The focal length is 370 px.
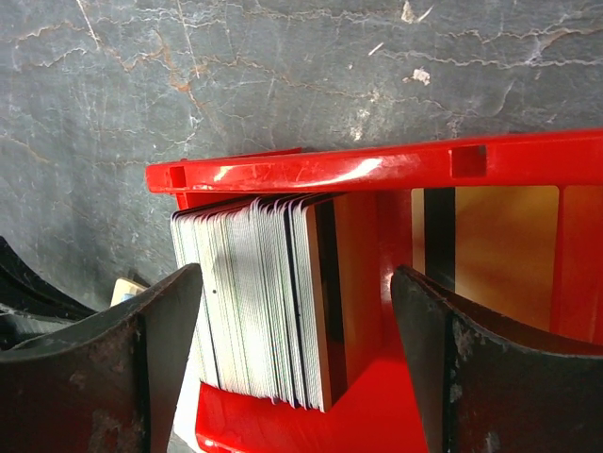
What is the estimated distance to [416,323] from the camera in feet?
0.38

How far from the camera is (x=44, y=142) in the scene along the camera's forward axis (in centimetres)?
30.0

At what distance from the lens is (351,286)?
0.15 metres

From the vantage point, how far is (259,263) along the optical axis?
0.458 ft

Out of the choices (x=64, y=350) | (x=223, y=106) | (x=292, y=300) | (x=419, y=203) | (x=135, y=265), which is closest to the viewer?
(x=64, y=350)

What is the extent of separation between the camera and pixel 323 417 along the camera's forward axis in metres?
0.15

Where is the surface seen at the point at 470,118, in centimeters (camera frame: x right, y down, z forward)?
(6.8, -4.4, 14.7)

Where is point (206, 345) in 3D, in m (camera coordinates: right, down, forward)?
(-0.043, 0.054, 0.169)

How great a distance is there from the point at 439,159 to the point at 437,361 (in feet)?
0.18

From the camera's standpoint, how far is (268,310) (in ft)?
0.47

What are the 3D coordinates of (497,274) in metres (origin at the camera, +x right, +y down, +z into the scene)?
(0.081, 0.019, 0.151)

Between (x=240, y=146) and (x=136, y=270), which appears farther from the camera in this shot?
(x=136, y=270)

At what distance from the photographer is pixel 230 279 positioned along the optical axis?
0.491 feet

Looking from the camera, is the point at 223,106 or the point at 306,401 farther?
the point at 223,106

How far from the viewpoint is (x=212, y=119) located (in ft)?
0.69

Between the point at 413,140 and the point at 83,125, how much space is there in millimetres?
239

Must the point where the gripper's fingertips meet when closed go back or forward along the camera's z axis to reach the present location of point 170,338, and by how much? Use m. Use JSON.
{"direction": "back", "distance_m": 0.038}

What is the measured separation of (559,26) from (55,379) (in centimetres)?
17.4

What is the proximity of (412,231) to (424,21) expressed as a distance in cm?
8.6

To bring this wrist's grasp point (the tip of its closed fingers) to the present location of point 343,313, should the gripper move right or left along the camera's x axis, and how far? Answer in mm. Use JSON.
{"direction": "right", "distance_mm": 20}

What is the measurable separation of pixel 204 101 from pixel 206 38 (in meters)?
0.03

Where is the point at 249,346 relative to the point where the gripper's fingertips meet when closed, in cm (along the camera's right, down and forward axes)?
(-1.9, 3.2, 0.6)

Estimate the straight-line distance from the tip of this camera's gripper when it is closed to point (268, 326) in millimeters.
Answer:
24

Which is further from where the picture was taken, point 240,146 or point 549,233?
point 240,146

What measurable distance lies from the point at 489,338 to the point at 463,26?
4.80 inches

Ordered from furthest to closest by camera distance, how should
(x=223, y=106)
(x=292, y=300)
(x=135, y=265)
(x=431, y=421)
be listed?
(x=135, y=265) → (x=223, y=106) → (x=292, y=300) → (x=431, y=421)

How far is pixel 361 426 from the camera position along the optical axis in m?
0.14
